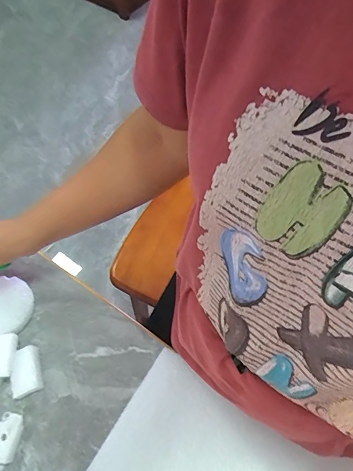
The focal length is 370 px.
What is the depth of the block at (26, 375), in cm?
45.0
